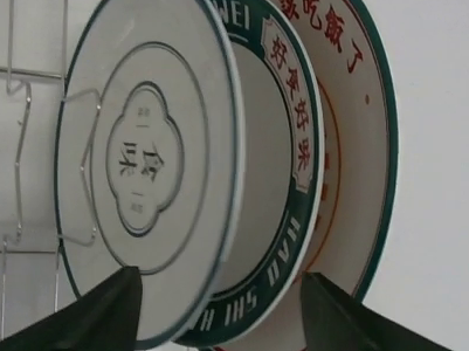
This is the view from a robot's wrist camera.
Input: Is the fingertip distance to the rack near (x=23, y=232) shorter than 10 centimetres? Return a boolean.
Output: False
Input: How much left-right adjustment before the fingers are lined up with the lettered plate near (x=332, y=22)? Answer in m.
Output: Right 0.047 metres
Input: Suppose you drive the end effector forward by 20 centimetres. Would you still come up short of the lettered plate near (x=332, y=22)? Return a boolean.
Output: False
